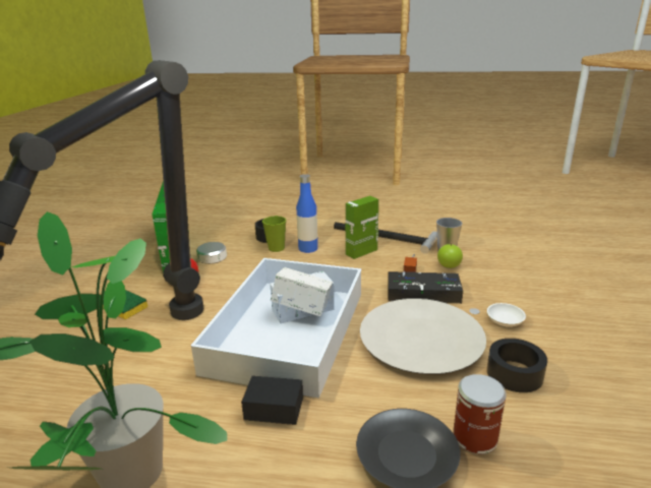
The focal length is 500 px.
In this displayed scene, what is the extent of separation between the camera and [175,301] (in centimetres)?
119.9

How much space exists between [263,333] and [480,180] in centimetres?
128.8

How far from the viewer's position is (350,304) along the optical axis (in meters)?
1.148

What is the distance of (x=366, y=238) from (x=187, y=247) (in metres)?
0.534

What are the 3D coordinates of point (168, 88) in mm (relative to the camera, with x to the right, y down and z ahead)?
(-310, -306, 982)

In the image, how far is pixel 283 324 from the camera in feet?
3.793

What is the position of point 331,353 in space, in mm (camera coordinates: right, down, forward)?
(11, 220, 1004)

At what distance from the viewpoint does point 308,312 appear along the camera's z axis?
3.698 ft

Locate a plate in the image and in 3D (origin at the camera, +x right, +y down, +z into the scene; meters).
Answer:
(423, 336), at (0.217, 0.204, 1.103)

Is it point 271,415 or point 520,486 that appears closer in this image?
point 520,486

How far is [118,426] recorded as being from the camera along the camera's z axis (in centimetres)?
72.9

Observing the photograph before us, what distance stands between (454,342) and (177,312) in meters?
0.637

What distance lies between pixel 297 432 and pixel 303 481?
0.100 m

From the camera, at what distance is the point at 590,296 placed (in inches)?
48.76

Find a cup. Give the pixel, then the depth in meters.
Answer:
(448, 231), 1.412 meters

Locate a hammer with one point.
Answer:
[402, 237]

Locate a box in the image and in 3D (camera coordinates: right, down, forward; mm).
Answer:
[273,400], at (-92, 275, 879)

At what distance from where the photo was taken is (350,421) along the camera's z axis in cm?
88.9

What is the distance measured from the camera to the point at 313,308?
1.123m

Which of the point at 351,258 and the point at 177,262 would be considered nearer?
the point at 177,262

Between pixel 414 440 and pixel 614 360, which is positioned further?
pixel 614 360
